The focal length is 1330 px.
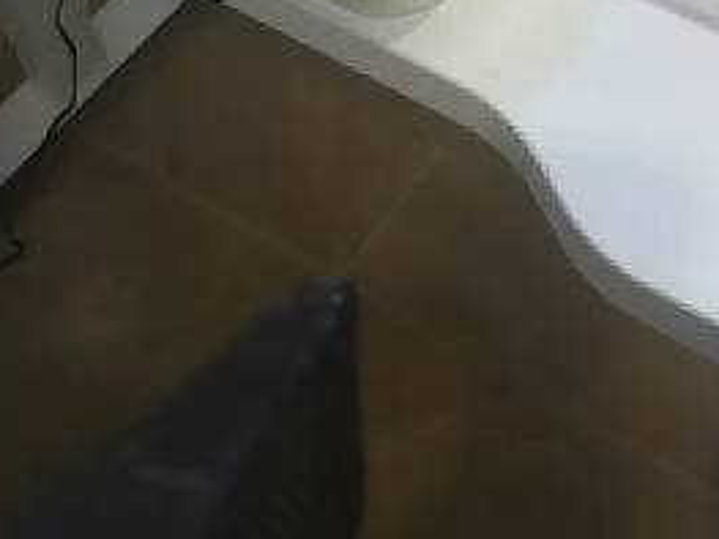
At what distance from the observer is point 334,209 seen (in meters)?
1.197

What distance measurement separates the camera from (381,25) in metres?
0.328

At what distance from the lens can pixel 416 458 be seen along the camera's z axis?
107.9 cm

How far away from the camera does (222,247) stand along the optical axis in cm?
119.2

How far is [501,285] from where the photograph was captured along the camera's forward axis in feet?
3.741

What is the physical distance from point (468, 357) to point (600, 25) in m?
0.801

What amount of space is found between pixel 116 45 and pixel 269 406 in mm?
1198

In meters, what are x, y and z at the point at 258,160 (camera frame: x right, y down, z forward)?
(-0.091, -0.099, 1.230)

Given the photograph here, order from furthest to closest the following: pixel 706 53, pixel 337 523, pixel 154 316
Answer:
1. pixel 154 316
2. pixel 706 53
3. pixel 337 523

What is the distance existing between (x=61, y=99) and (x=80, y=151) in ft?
0.166

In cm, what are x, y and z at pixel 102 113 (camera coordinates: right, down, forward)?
(-23.5, -14.6, 127.4)

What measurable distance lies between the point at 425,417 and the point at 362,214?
198 mm

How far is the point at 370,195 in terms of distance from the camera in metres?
1.199

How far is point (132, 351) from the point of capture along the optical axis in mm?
1157

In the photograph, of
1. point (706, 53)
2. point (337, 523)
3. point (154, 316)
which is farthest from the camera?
point (154, 316)

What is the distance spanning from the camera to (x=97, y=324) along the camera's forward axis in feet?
3.851

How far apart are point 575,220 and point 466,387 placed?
811 millimetres

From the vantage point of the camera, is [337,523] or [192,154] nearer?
[337,523]

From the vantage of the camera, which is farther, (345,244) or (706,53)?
(345,244)

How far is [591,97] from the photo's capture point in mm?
314

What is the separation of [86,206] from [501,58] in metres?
0.949

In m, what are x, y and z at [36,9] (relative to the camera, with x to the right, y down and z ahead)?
(-0.255, -0.209, 1.098)
